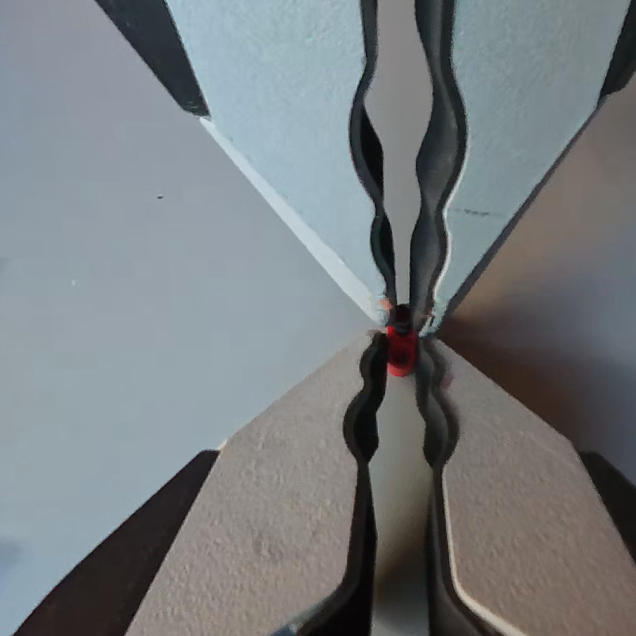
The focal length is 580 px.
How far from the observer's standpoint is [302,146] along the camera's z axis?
0.094 metres

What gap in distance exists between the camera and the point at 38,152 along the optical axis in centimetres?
18.8

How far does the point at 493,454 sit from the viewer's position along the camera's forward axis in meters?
0.089

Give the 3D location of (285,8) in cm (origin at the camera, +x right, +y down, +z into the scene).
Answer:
(-0.3, -3.7, 7.9)

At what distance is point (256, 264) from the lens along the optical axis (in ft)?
0.550

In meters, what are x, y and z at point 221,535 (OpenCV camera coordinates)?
(-0.013, 0.031, 0.079)

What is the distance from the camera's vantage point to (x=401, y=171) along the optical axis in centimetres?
17.3

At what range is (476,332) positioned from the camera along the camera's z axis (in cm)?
15.2

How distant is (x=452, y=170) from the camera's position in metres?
0.094

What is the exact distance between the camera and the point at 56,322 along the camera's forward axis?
16.8 centimetres

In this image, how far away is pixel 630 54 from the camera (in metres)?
0.080
